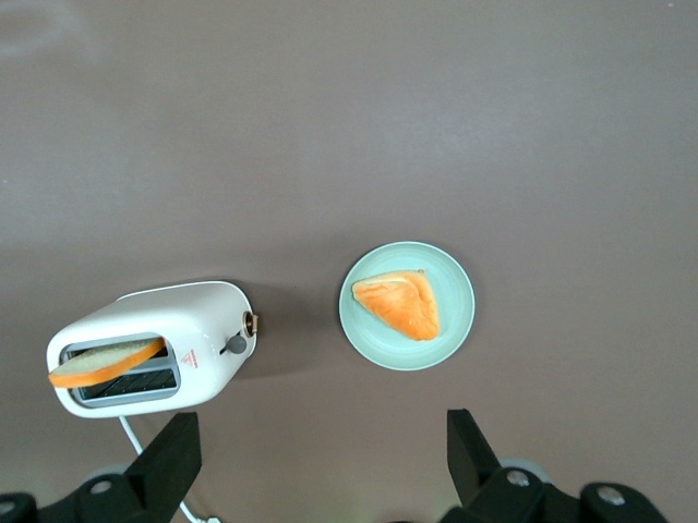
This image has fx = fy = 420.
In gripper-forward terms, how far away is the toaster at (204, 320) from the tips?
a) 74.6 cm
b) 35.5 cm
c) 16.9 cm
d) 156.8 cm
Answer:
b
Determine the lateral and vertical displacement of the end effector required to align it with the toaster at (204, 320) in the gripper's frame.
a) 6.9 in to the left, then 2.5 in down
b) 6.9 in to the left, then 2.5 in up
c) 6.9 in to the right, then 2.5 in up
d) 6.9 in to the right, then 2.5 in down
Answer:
a
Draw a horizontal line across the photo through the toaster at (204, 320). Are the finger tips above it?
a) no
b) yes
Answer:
a
